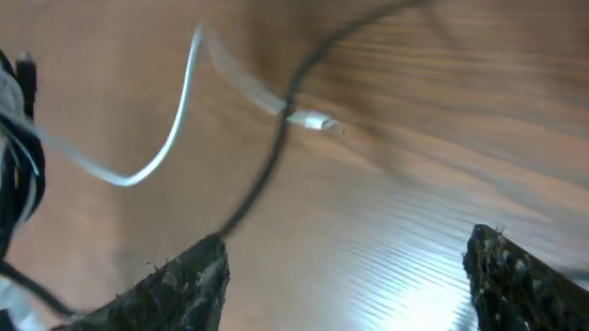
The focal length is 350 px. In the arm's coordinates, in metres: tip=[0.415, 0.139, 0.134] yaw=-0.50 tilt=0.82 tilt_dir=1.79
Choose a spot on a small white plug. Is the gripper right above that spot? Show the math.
Small white plug: at (313, 119)
Where the gripper would land: (471, 226)
Gap right in the image: about -0.121 m
Gap up in the image: about 0.080 m
Image right, in the arm's axes = (cos(yaw), sin(yaw)) = (cos(-0.50), sin(-0.50)) = (0.878, -0.479)
Image up, in the arm's axes = (-sin(yaw), cos(yaw)) = (0.479, 0.878)
Move = gap right * image right + gap up * image up = -0.121 * (0.878, -0.479) + 0.080 * (0.479, 0.878) = (-0.068, 0.128) m
Goal = tip + move = (0.415, 0.139) + (-0.068, 0.128) = (0.347, 0.267) m
Distance to move = sqrt((-0.068)^2 + 0.128^2) = 0.145 m
Lined up (within 0.02 m)? 0.145 >= 0.02, so no
